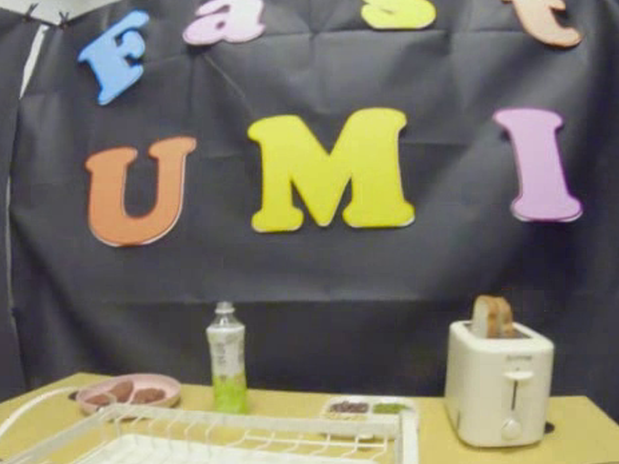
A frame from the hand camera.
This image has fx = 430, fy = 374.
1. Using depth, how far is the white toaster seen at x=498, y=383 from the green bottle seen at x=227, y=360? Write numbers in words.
forty centimetres
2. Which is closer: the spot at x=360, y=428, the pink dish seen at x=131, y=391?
the spot at x=360, y=428
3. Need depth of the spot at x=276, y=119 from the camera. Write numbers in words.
ninety-eight centimetres
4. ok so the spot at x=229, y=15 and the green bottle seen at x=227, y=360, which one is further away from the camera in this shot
the spot at x=229, y=15
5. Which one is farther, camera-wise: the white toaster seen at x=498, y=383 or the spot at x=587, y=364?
the spot at x=587, y=364
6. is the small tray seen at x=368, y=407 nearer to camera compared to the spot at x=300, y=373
yes
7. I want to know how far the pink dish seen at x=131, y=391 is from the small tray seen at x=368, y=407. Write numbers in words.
forty-four centimetres
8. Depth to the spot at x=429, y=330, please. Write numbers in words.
eighty-four centimetres
